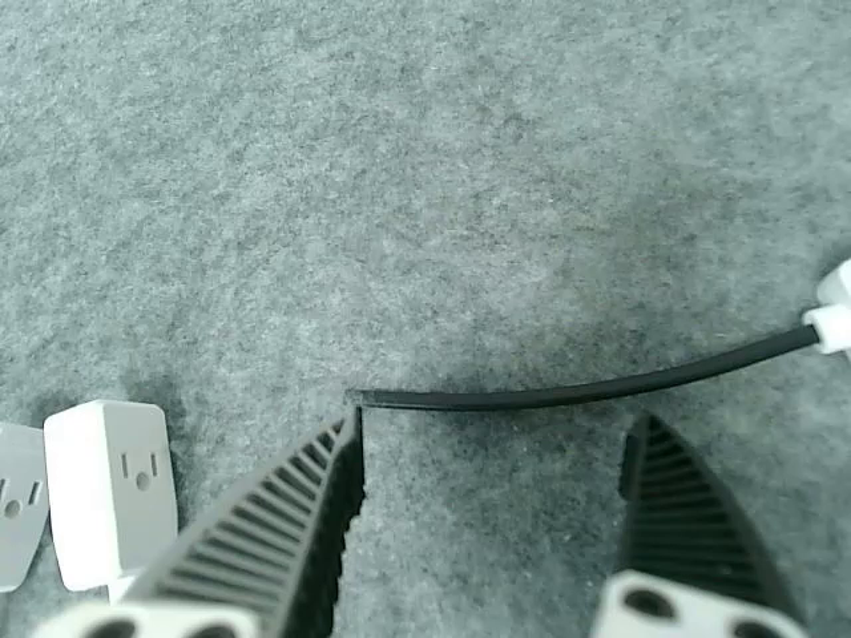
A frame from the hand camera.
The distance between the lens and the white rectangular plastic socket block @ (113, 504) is 148 millimetres.
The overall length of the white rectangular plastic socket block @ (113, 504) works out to 43 millimetres.
